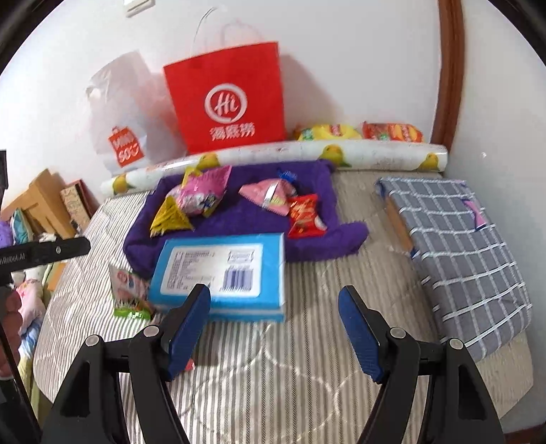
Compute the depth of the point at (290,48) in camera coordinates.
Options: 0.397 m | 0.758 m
0.397 m
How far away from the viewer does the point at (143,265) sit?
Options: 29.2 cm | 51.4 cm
29.2 cm
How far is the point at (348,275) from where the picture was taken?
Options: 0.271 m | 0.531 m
0.271 m
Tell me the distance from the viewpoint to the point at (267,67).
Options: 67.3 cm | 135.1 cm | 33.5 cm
33.5 cm
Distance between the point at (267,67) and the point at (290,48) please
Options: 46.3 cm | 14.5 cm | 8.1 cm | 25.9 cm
14.5 cm
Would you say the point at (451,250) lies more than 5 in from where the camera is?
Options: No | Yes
Yes
